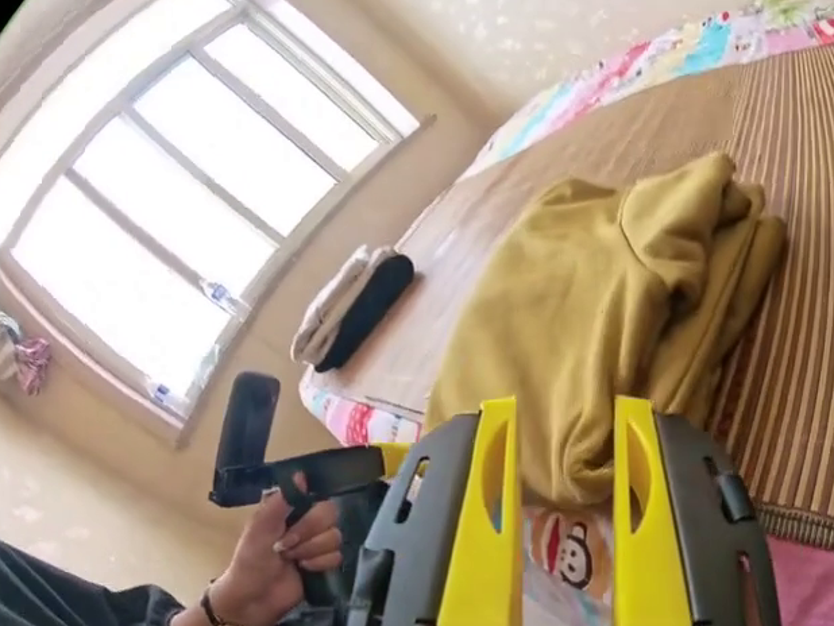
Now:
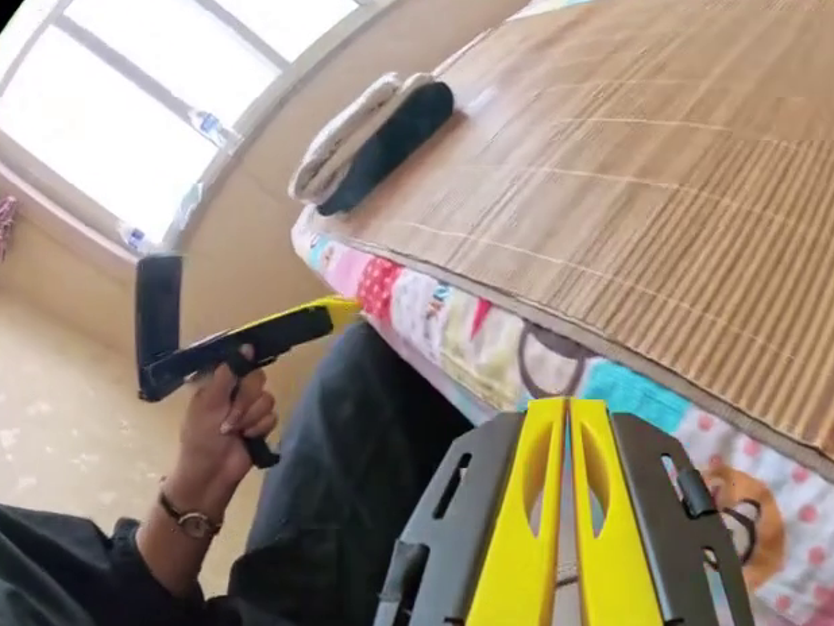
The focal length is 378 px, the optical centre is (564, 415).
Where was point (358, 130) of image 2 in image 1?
[339, 300]
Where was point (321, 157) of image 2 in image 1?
[313, 325]
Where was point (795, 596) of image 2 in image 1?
hidden
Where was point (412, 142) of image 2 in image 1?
[384, 306]
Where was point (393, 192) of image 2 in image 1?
[371, 349]
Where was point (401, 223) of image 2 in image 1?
[376, 375]
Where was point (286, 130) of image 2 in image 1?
[287, 296]
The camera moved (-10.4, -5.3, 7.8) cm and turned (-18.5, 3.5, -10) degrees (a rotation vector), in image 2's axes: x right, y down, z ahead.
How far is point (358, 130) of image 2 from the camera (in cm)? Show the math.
In image 1: (339, 300)
Lens distortion: too large to triangulate
Estimated depth ~ 48.5 cm
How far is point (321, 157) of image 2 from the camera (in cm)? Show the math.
In image 1: (313, 325)
Lens distortion: too large to triangulate
Estimated depth ~ 47.7 cm
